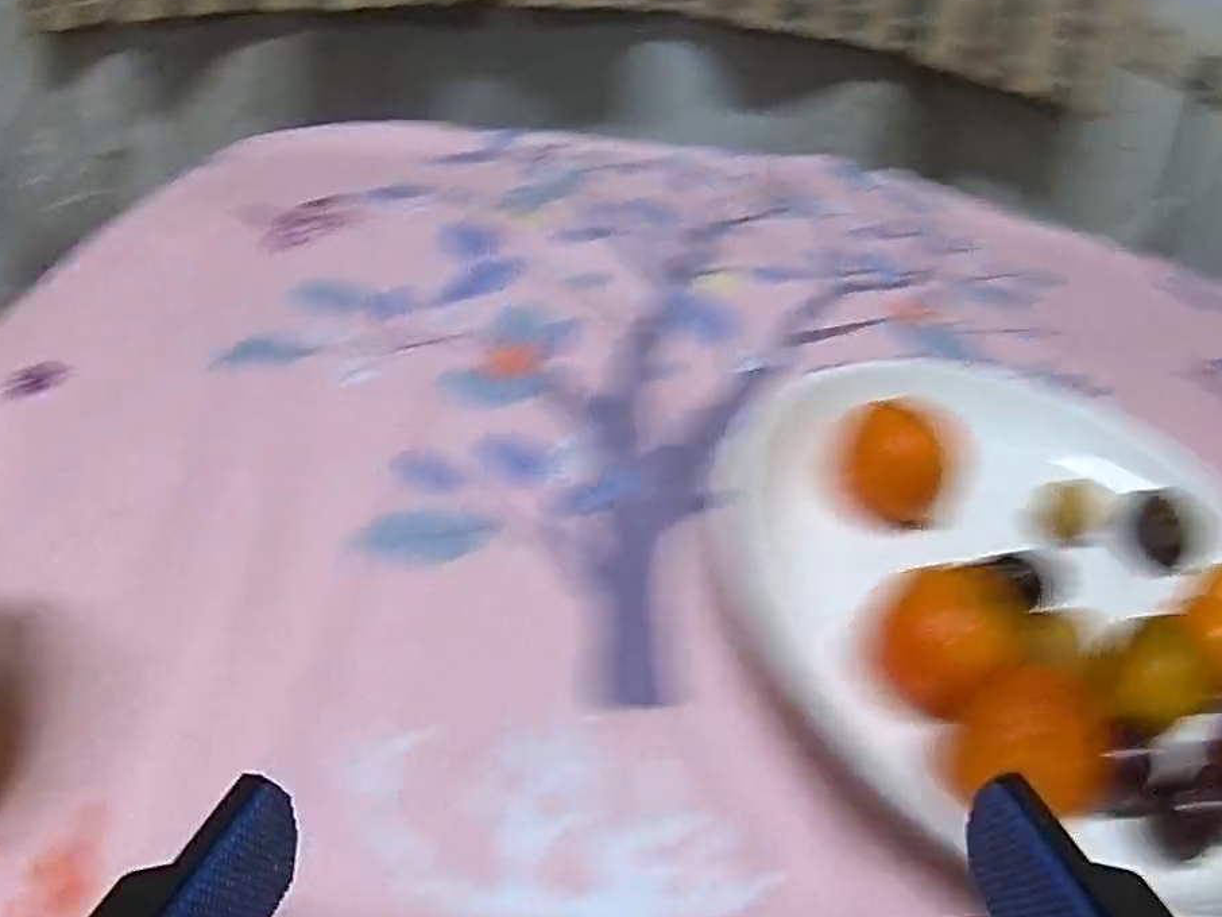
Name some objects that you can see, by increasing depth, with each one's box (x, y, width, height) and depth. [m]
orange fruit: [941, 665, 164, 152]; 0.178 m
dark brown round fruit: [1105, 719, 51, 97]; 0.189 m
orange fruit: [1109, 614, 113, 122]; 0.205 m
orange fruit: [874, 566, 144, 153]; 0.206 m
dark brown round fruit: [981, 552, 72, 59]; 0.229 m
orange fruit: [842, 401, 106, 125]; 0.268 m
dark brown round fruit: [1130, 491, 65, 81]; 0.284 m

